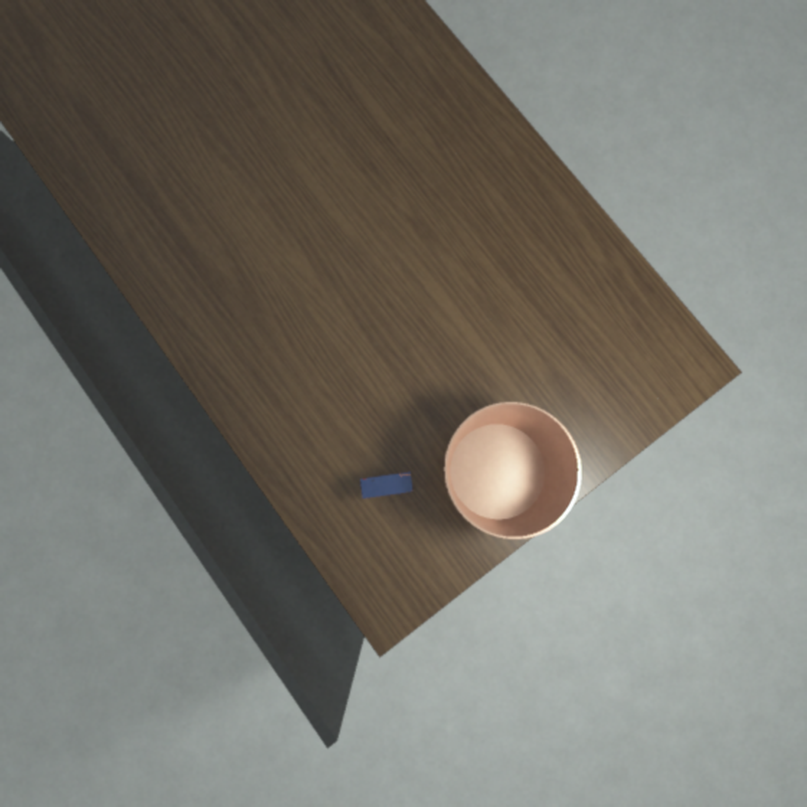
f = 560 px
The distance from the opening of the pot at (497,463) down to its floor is 17 centimetres.
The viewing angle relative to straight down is 8°.
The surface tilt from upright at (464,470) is 90°.
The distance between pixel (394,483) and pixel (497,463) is 24 centimetres.
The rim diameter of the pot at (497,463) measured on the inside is 24 centimetres.
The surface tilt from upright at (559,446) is 6°.
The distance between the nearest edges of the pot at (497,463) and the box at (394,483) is 7 centimetres.
